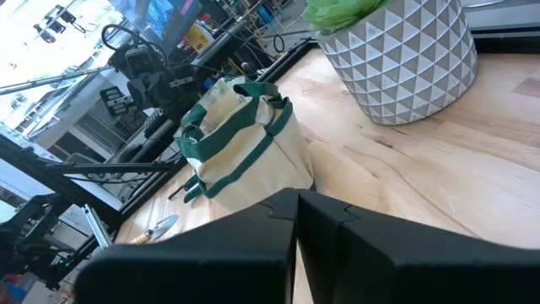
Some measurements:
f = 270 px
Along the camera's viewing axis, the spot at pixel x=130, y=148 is 1048 millimetres out.
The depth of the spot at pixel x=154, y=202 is 708 millimetres.
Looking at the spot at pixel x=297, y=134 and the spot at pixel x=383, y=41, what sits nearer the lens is the spot at pixel x=383, y=41.
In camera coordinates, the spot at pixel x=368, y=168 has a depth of 295 millimetres.
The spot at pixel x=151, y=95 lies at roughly 526 millimetres from the camera.
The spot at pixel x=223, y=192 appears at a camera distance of 277 millimetres.
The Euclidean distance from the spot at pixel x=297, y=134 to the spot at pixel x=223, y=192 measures 102 millimetres.
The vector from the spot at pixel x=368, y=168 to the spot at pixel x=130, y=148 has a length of 990 millimetres.
